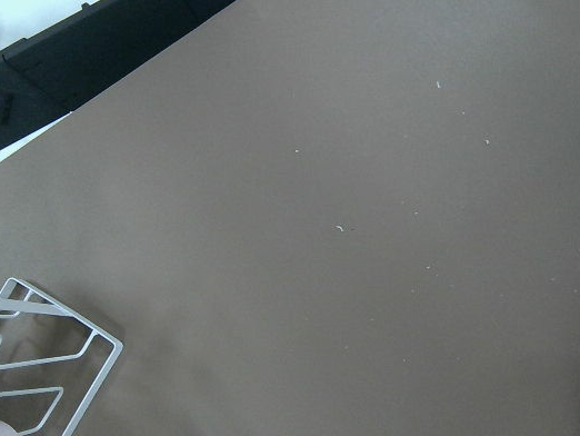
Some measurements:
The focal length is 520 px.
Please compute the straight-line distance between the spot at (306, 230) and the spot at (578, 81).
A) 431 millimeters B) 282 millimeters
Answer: B) 282 millimeters
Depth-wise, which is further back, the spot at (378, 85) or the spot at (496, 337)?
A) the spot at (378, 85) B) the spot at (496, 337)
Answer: A) the spot at (378, 85)
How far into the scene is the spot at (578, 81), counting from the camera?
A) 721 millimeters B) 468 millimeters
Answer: B) 468 millimeters
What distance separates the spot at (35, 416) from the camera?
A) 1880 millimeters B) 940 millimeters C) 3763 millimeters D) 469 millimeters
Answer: D) 469 millimeters
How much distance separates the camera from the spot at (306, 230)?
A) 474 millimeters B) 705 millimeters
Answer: A) 474 millimeters
